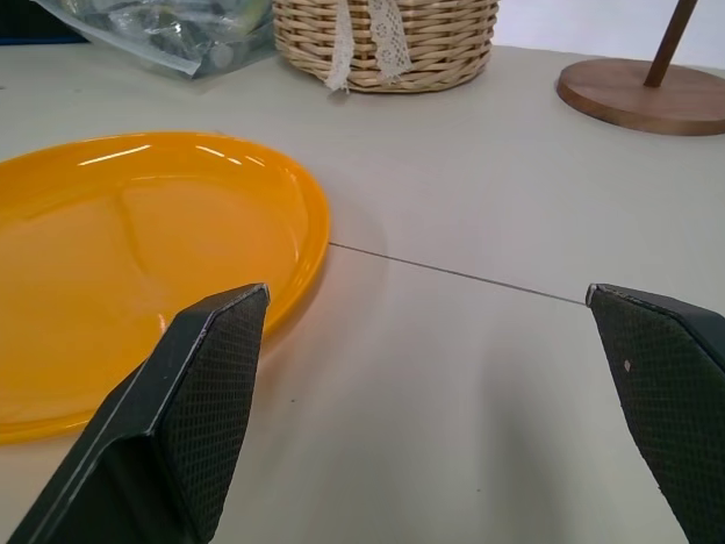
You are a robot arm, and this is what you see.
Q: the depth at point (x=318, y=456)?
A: 0.143 metres
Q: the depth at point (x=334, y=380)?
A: 0.166 metres
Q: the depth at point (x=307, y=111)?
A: 0.365 metres
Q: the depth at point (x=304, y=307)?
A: 0.193 metres
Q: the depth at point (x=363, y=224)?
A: 0.247 metres
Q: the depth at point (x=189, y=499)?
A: 0.063 metres
